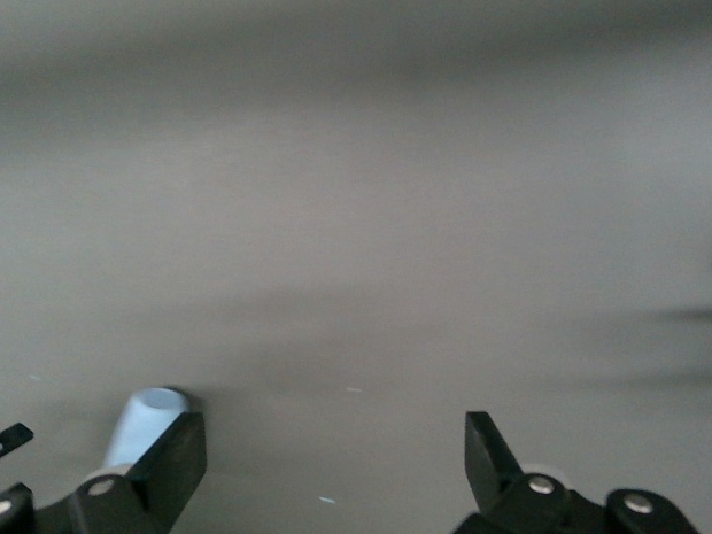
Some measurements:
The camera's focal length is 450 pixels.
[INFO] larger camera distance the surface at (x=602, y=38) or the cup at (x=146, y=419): the cup at (x=146, y=419)
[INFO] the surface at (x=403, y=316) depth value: 18.1 inches
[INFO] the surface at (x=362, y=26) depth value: 16.3 inches
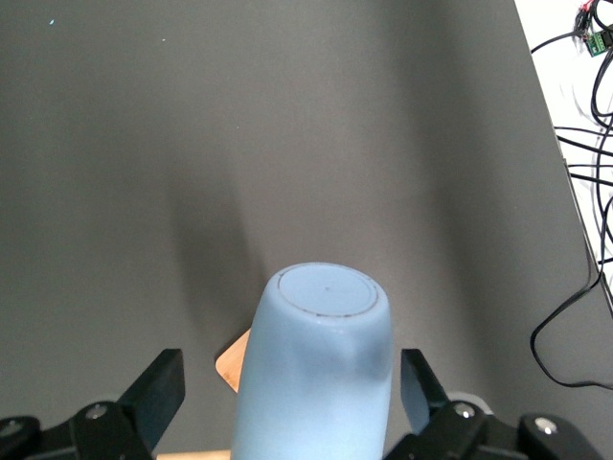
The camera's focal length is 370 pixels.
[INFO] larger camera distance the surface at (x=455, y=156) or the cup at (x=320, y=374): the surface at (x=455, y=156)
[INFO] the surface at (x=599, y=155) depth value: 19.9 inches
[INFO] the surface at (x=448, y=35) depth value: 20.3 inches
